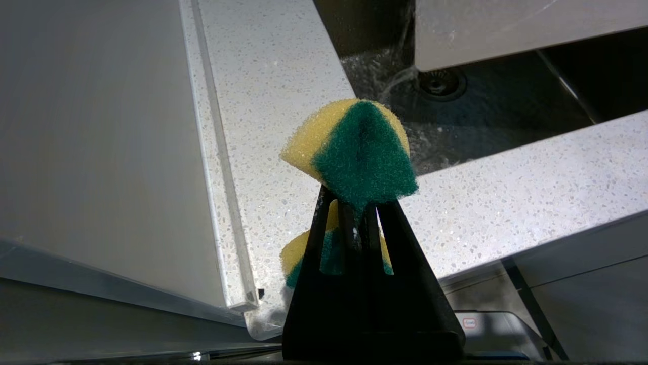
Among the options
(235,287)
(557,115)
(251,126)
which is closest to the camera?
(235,287)

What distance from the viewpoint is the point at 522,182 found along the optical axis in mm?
322

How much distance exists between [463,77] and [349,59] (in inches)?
9.65

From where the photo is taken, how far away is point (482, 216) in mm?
308

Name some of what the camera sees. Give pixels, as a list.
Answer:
- yellow-green sponge [355,152]

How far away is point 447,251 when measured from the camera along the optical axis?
0.294 metres

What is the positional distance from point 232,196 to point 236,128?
0.281 feet

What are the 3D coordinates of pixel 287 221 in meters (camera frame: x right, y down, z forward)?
(-0.035, 0.032, 0.312)

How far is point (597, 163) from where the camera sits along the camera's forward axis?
330 millimetres

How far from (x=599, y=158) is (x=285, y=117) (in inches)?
13.00

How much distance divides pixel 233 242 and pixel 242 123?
14.0 cm

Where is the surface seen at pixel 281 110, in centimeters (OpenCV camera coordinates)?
(-4.9, -8.8, 37.7)

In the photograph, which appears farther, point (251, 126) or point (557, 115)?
point (557, 115)

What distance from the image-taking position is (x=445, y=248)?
0.970 feet

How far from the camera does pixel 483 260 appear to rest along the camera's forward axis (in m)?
0.290

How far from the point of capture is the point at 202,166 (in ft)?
1.079

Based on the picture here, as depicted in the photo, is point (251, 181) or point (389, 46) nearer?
point (251, 181)

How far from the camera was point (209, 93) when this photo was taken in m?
0.382
